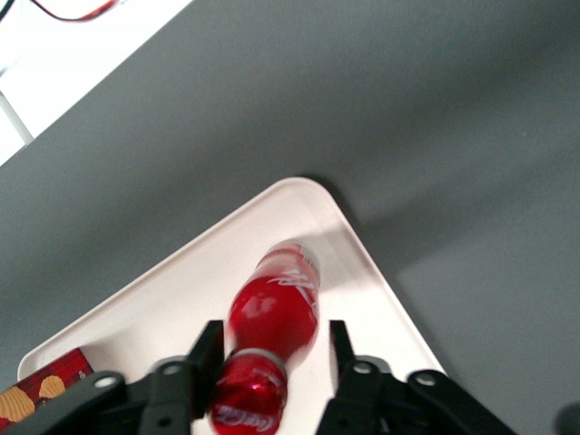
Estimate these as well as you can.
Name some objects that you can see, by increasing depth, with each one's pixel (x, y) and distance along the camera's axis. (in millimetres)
red plastic bottle: [273, 320], 154 mm
red snack box: [24, 398], 303 mm
white tray: [159, 315], 322 mm

